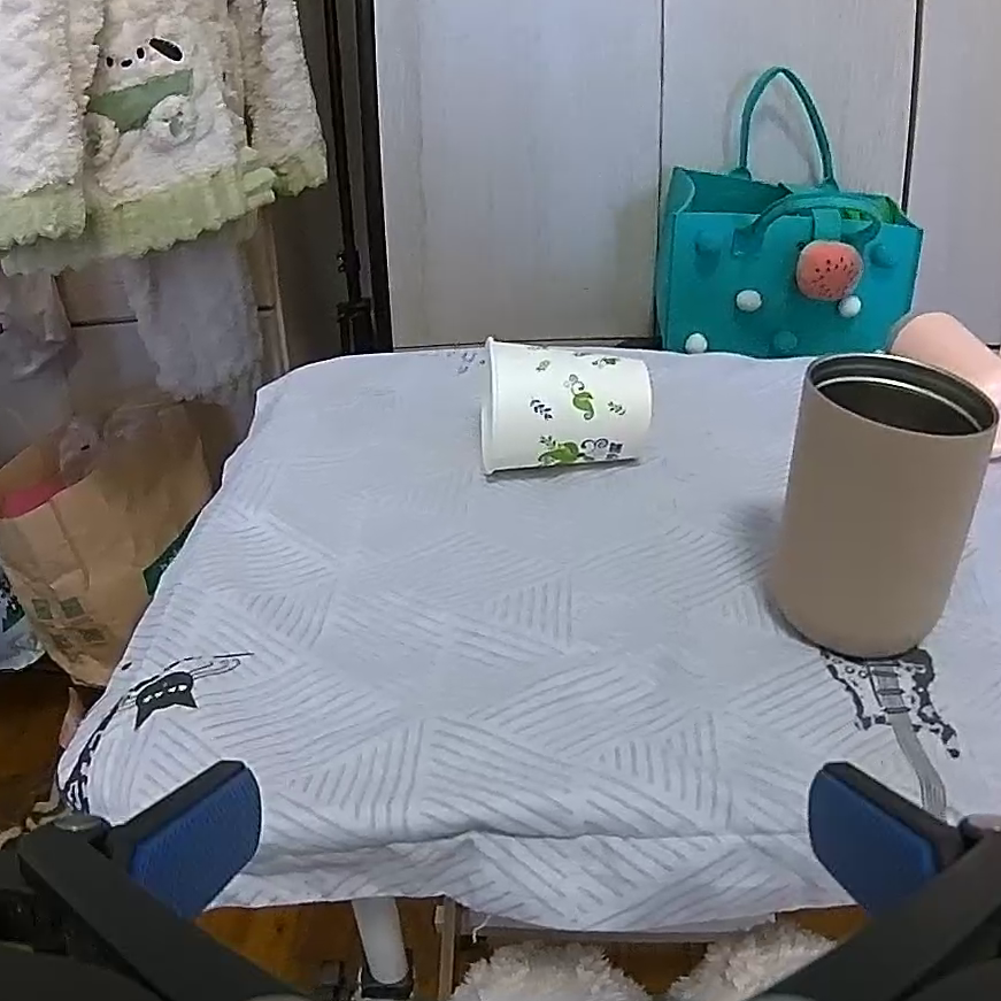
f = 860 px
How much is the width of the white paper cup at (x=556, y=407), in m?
The physical width of the white paper cup at (x=556, y=407) comes out to 0.058 m.
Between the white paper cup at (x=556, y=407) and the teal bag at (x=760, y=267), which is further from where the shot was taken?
When the teal bag at (x=760, y=267) and the white paper cup at (x=556, y=407) are compared by camera distance, the farther is the teal bag.
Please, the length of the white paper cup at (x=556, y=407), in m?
End to end, the white paper cup at (x=556, y=407) spans about 0.084 m.
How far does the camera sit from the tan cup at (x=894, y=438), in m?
In camera coordinates, the tan cup at (x=894, y=438) has a depth of 0.267 m.
